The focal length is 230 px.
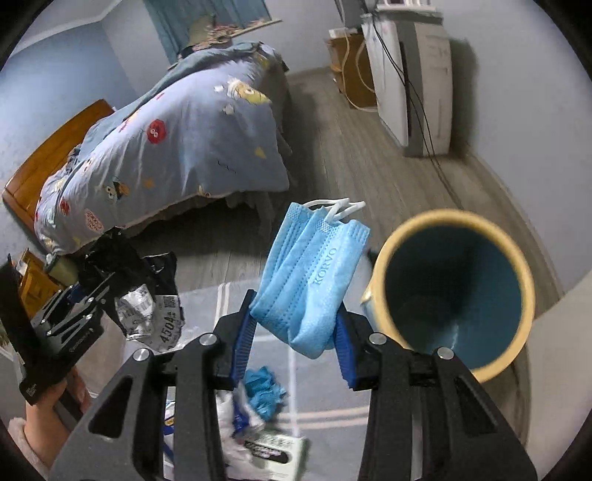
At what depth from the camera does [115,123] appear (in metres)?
0.749

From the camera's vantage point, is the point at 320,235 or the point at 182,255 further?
the point at 182,255

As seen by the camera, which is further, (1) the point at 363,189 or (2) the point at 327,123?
(2) the point at 327,123

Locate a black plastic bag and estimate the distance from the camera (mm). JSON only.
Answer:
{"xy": [163, 318], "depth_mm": 186}

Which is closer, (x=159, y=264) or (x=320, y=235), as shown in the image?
(x=320, y=235)

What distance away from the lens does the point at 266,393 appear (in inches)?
9.42

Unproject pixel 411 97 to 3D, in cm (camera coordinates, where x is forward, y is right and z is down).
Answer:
(60.6, 41.9, -51.4)

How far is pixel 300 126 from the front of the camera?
124.3 cm

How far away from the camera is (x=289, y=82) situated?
2203 mm

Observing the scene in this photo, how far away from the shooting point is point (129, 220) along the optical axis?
2.455 ft

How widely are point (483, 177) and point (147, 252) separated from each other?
4.820 feet

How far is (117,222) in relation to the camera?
767 mm

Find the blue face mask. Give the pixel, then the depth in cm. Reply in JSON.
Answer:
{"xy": [315, 274], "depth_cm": 11.1}

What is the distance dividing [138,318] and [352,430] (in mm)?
270

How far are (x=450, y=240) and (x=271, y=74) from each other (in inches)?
49.40

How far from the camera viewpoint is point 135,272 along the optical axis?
0.190 m

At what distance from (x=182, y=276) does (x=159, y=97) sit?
2.106 ft

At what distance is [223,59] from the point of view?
0.593m

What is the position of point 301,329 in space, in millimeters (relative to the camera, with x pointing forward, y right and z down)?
(99, 4, 40)
